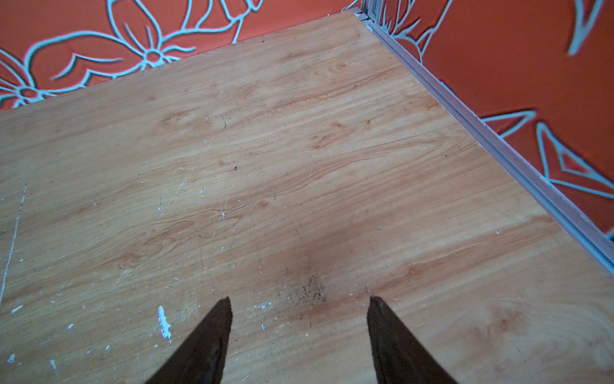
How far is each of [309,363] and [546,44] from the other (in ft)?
1.269

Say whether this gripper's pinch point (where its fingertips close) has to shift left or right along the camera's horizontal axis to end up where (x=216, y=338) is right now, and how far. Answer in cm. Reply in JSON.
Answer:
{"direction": "left", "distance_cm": 2.9}

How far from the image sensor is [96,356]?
18.7cm

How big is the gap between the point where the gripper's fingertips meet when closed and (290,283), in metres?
0.111

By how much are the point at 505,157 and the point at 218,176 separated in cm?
38.3

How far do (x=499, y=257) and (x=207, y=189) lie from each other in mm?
303

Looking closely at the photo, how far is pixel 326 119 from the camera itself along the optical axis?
295mm

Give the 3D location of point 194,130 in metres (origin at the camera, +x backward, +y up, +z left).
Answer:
(-0.310, 0.075, 0.151)

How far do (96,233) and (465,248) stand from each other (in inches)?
15.24

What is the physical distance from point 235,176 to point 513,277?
0.287 meters

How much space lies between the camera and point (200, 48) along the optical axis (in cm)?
43.6

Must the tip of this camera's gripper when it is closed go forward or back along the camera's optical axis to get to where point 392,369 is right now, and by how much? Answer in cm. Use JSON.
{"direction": "back", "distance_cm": 2.1}

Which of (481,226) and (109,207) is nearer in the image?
(481,226)

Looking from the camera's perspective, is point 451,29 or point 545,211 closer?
point 545,211

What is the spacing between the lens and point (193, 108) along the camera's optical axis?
1.092 ft

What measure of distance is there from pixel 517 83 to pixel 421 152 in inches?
6.18

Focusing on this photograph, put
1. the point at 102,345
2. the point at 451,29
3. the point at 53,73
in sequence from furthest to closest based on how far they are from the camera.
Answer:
the point at 53,73
the point at 451,29
the point at 102,345

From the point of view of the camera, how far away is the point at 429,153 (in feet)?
0.828

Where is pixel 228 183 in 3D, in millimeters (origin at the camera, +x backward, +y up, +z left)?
(-260, 2, 87)

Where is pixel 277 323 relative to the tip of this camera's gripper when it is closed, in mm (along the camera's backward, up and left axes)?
(-91, -60, 19)

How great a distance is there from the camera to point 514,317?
17.1 centimetres

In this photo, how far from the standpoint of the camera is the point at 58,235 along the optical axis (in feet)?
0.816

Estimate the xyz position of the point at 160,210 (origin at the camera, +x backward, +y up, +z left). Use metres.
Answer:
(-0.252, -0.027, 0.163)

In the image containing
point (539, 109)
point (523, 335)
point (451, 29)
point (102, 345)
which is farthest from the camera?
point (451, 29)

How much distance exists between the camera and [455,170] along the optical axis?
238mm

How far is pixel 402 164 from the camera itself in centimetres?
24.8

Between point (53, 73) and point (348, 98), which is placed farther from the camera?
point (53, 73)
